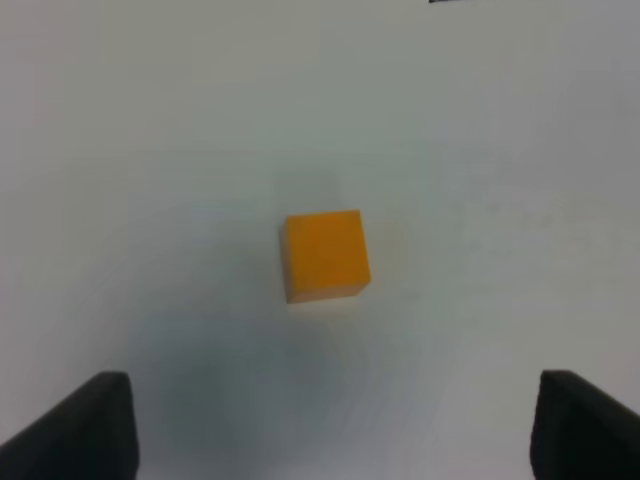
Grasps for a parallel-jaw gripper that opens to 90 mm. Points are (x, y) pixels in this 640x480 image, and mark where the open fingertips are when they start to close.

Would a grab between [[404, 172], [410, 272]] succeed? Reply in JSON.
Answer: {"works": false, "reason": "misses"}

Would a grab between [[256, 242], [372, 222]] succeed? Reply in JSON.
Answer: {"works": true}

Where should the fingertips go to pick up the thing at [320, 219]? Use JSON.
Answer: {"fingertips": [[264, 268], [374, 257]]}

